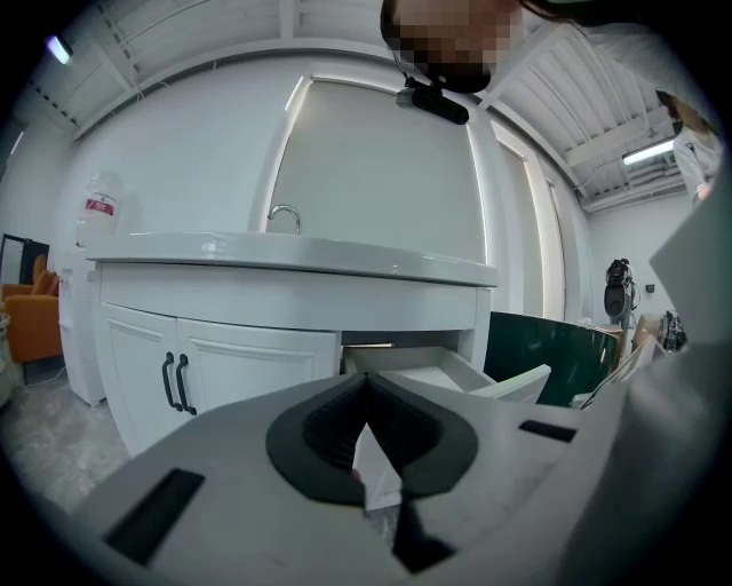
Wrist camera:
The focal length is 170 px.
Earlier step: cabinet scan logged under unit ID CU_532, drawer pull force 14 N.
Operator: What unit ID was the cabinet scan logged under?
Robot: The cabinet scan was logged under unit ID CU_532.
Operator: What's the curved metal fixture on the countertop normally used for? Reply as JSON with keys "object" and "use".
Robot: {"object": "faucet", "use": "dispensing water"}
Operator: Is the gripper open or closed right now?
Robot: Looks open
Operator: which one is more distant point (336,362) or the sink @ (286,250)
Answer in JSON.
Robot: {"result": "point (336,362)"}
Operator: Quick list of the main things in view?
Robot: White cabinet, countertop, faucet, open drawer, water jug, orange chair, person
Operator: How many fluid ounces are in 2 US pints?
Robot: 32 fluid ounces
